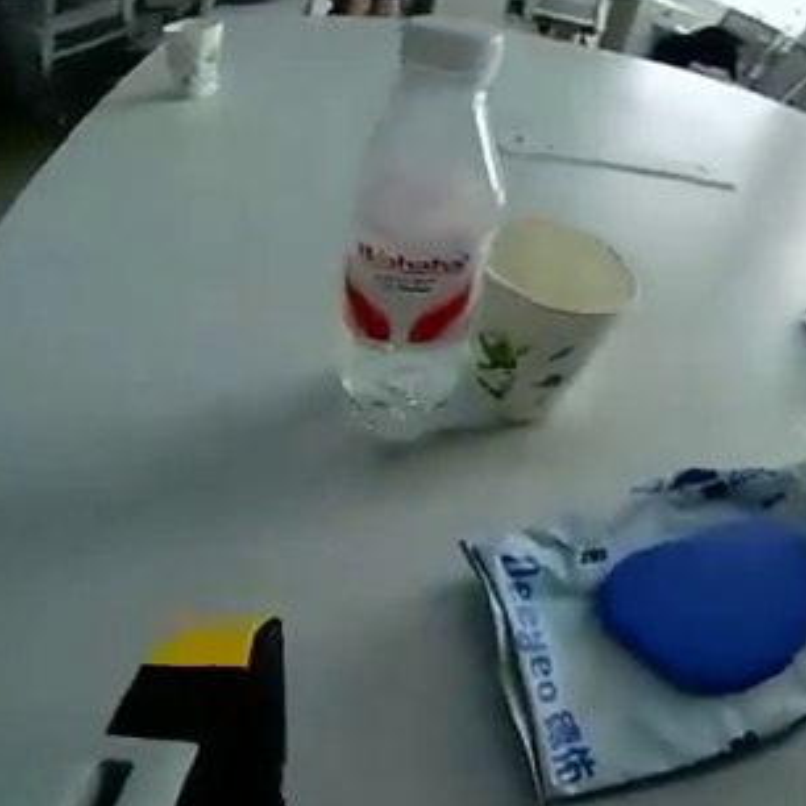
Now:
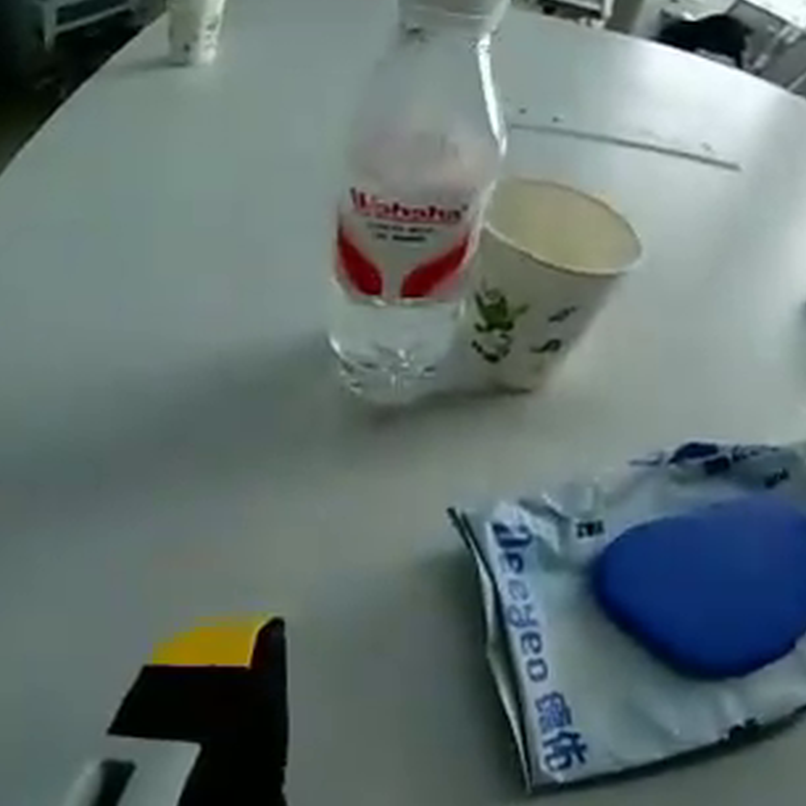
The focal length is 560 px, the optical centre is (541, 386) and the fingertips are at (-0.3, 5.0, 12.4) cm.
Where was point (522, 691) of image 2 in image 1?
[533, 711]
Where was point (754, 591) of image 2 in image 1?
[752, 609]
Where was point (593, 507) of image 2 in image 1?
[597, 535]
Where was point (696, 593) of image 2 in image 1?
[697, 614]
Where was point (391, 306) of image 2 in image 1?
[399, 350]
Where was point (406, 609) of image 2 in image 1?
[419, 640]
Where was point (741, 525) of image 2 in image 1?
[739, 546]
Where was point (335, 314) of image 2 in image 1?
[345, 356]
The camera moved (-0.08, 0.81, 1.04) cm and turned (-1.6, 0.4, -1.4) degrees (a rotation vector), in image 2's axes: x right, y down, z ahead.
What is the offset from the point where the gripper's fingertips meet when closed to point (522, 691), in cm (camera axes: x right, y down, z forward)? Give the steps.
Same point in image 1: (533, 711)
Lens distortion: too large to triangulate
Estimated depth ≈ 16.3 cm
Right of the camera ≈ -0.6 cm
Down from the camera ≈ 9.9 cm
Offset = (right, down, depth) - fingertips = (-0.6, 9.9, 16.3) - (-0.3, 5.0, 12.4) = (-0.3, 4.9, 3.9) cm
Between the fingers? no
